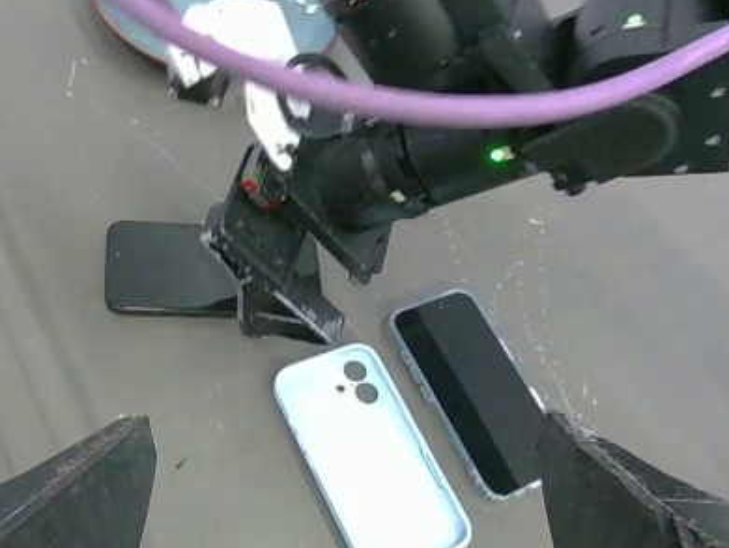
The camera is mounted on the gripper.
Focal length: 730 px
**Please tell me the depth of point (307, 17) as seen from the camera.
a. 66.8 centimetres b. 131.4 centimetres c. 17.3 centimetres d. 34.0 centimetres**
a

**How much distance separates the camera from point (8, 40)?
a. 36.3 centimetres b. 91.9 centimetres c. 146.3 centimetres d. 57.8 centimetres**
d

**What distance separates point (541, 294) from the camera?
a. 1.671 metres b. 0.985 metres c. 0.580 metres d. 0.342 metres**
c

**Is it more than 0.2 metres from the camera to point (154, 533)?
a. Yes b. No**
a

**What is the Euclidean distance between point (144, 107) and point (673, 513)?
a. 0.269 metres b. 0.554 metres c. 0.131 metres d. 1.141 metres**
b

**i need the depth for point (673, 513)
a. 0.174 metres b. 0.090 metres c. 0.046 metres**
b

